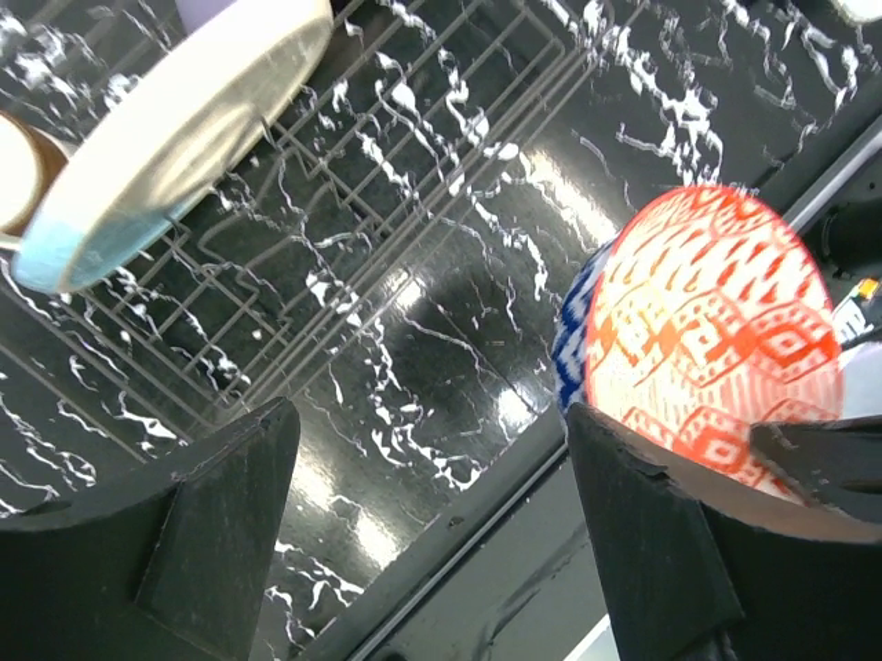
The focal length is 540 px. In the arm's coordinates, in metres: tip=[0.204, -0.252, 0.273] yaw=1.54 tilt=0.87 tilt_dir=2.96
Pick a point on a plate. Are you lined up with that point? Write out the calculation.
Plate: at (203, 103)
Spot straight below the gripper: (377, 356)
Offset right in the picture ≈ -0.077 m
Offset up in the picture ≈ 0.103 m
Picture right, in the arm's axes = (cos(yaw), sin(yaw)) = (cos(1.54), sin(1.54)) = (0.031, 1.000)
Picture up, in the arm's axes = (-sin(yaw), cos(yaw)) = (-1.000, 0.031)
Move = offset right × picture right + offset up × picture up = -0.077 × (0.031, 1.000) + 0.103 × (-1.000, 0.031) = (-0.105, -0.074) m
Target = tip + move = (0.204, -0.252) + (-0.105, -0.074) = (0.099, -0.326) m
Distance to move = √((-0.105)² + (-0.074)²) = 0.128 m
Lined up (within 0.02 m)? 0.128 ≥ 0.02, so no
